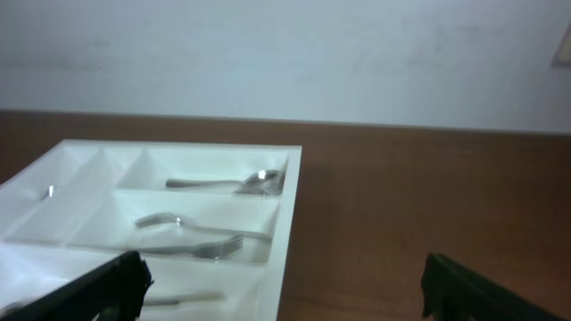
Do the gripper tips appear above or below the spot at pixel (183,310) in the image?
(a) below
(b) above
b
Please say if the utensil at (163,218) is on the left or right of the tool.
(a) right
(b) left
b
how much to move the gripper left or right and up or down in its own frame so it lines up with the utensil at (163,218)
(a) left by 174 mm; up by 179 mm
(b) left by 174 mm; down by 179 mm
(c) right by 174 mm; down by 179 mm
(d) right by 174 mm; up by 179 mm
b
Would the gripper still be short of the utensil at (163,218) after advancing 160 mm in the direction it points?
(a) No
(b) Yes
b
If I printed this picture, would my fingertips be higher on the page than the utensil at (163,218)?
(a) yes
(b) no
b
